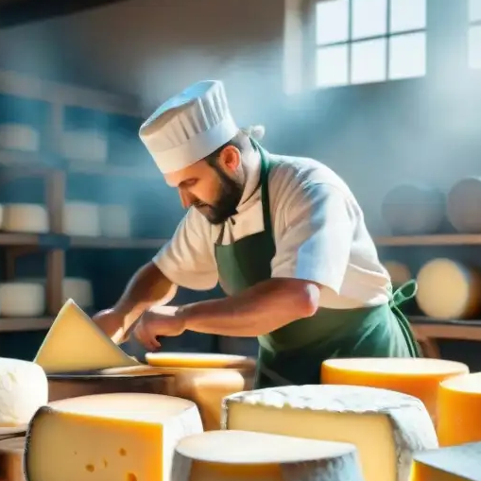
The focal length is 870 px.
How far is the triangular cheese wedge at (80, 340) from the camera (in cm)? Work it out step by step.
Endpoints: (66, 300), (136, 365)
Real span ≈ 19.7 cm
Span in the image = √((136 − 66)² + (365 − 300)²) = 96 px
Depth = focal length × real span / span in the image = 870 × 19.7 / 96 = 178.5 cm
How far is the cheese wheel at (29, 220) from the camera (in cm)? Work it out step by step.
Endpoints: (3, 217), (48, 219)
Real span ≈ 22.6 cm
Span in the image = √((48 − 3)² + (219 − 217)²) = 45 px
Depth = focal length × real span / span in the image = 870 × 22.6 / 45 = 436.9 cm
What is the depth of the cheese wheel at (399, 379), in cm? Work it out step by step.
Endpoints: (324, 361), (437, 401)
Real span ≈ 19.1 cm
Span in the image = √((437 − 324)² + (401 − 361)²) = 120 px
Depth = focal length × real span / span in the image = 870 × 19.1 / 120 = 138.5 cm
